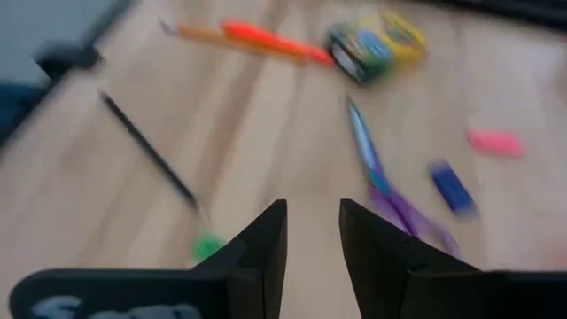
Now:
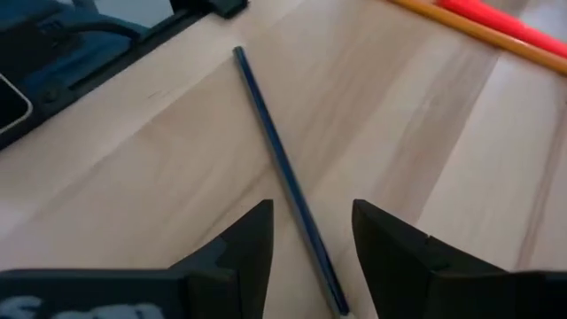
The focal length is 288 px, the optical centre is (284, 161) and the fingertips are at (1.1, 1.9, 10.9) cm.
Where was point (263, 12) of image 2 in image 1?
[114, 61]
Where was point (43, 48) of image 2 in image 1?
out of view
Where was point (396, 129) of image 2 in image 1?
[213, 117]
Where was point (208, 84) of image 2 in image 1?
[90, 122]
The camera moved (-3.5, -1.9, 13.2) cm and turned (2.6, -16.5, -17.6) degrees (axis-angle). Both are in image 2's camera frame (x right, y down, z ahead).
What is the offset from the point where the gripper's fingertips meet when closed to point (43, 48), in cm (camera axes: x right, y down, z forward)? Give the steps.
In image 1: out of view, so can't triangulate
Estimated depth ≈ 14.2 cm
Right of the camera ≈ -12.0 cm
Down from the camera ≈ -5.7 cm
From the fingertips = (right, down, depth) - fingertips = (-12.0, -5.7, 14.2) - (1.1, 1.9, 10.9) = (-13.1, -7.6, 3.3) cm
Would closing now pinch that exact spot? no
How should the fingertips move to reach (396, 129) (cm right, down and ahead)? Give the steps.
In image 1: (213, 117)
Lens distortion: small
Without the rotation = (213, 117) rotated by (-2.6, 16.5, 17.6) degrees = (310, 125)
Disparity in x = 310 - 396 = -86 px
Pixels from centre = 310 - 284 = 26 px
Depth = (focal length * move right - pixels from centre * move ahead) / disparity = (288 * (-3.5) - 26 * 13.2) / (-86) = (-1008 - 343.2) / (-86) = -1351.2 / (-86) = 15.7 cm
Right of the camera = (x - centre x) * depth / focal length = (396 - 284) * 15.7 / 288 = 6.1 cm
Down from the camera = (y - centre y) * depth / focal length = (129 - 161) * 15.7 / 288 = -1.7 cm
From the fingertips = (right, down, depth) - fingertips = (6.1, -1.7, 15.7) - (1.1, 1.9, 10.9) = (5.0, -3.6, 4.8) cm
Would closing now pinch that exact spot? no
